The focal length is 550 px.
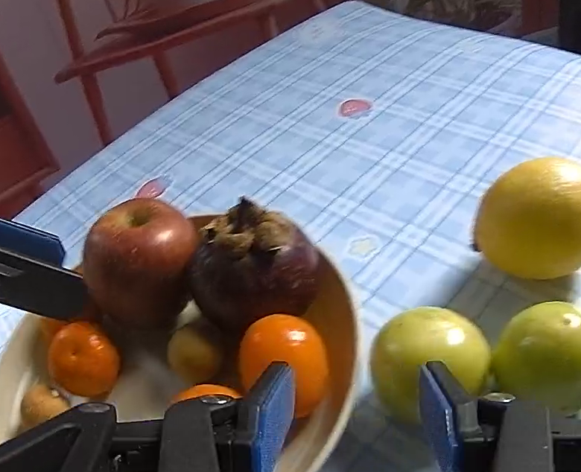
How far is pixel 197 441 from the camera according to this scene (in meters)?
0.081

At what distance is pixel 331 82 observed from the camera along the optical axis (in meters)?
0.436

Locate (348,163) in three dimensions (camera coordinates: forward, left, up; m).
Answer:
(0.350, -0.037, 0.046)

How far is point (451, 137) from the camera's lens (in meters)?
0.345

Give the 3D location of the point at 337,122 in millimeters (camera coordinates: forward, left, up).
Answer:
(389, -33, 81)

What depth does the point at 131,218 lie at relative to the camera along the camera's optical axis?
266 millimetres

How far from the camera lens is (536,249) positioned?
0.725ft

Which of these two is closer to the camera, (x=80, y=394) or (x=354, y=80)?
(x=80, y=394)

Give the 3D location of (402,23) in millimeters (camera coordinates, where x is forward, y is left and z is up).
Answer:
(508, -106, 208)

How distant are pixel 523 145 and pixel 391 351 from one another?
19.0 cm

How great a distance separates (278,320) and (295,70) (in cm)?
30.5

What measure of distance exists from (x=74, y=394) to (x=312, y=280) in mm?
126

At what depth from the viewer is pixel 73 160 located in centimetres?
88.4

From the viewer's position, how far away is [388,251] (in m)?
0.286

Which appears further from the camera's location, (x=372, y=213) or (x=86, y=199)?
(x=86, y=199)

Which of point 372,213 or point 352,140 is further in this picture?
point 352,140

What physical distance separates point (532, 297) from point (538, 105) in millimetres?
170

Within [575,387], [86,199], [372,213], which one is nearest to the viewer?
[575,387]

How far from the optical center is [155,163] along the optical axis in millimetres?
415

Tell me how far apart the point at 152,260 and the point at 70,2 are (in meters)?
0.664

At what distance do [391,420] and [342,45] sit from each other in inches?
14.45

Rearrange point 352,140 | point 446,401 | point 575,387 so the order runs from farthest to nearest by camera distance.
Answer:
point 352,140 → point 575,387 → point 446,401

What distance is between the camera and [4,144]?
2.680ft
